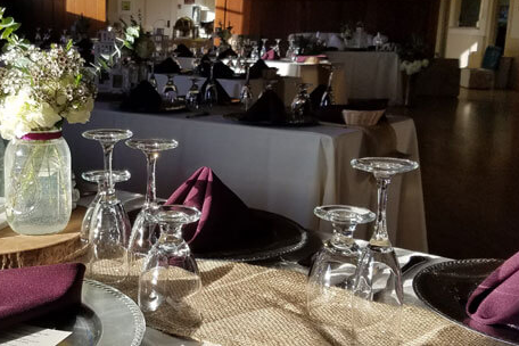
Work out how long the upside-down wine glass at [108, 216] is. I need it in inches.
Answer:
It measures roughly 8.9 in.
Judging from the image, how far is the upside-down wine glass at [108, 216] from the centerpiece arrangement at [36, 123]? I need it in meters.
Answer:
Straight line: 0.185 m.
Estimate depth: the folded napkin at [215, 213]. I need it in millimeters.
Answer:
Its depth is about 1691 mm.
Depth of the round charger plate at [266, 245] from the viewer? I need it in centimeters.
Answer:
The camera is 171.2 cm from the round charger plate at [266, 245].
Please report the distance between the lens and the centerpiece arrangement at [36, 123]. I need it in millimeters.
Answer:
It's roughly 1573 mm from the lens.
